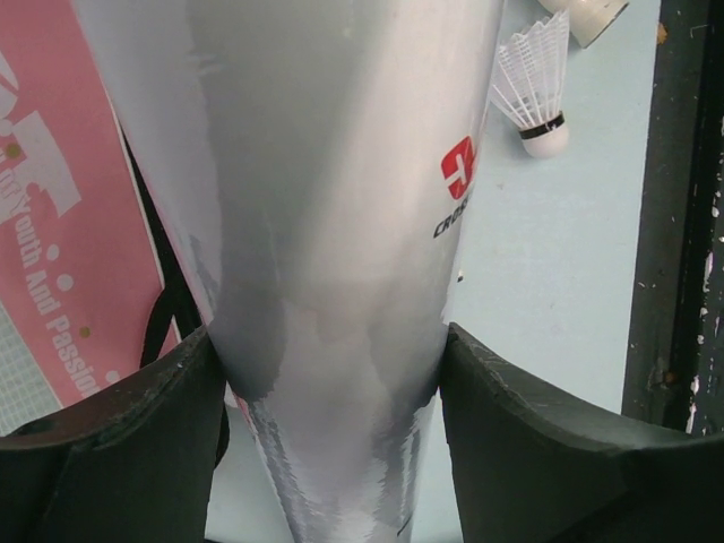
Tell which is farther away: the point at column 250, row 279 or the point at column 232, row 442. Answer: point at column 232, row 442
For this image, is the point at column 306, row 463 less than 0.055 metres away from the camera? Reply YES or NO. Answer: NO
I'd like the distance from the camera to the point at column 63, row 79. I need it in metres. Leave out the unit. Answer: 0.346
Find out if the point at column 394, row 214 is farther than 0.1 metres from the camera
Reply YES or NO. Answer: NO
Need depth of the point at column 636, row 318 from the camera. I need it in metres. Leave out the unit. Answer: 0.328
What's the camera depth reading for the point at column 49, row 194 in metres? Leave out the unit. Answer: 0.348
